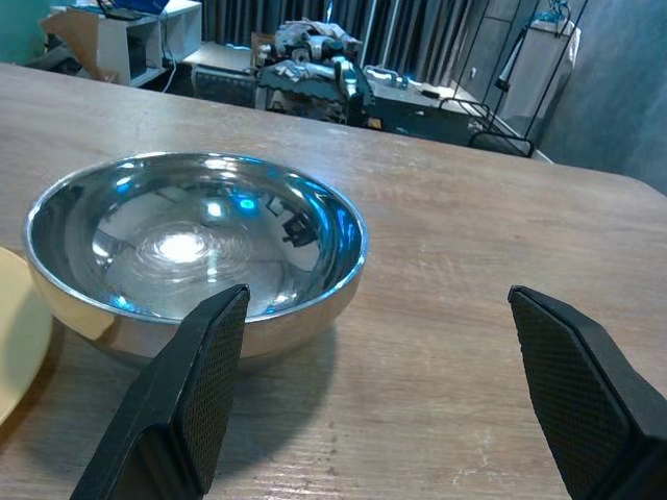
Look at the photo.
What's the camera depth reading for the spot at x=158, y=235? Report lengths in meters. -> 0.248 meters
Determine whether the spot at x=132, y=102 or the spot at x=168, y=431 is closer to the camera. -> the spot at x=168, y=431
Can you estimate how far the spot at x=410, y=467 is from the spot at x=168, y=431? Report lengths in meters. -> 0.173 meters
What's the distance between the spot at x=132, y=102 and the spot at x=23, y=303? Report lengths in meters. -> 0.410 meters
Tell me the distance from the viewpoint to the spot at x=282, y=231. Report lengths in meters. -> 0.263 meters
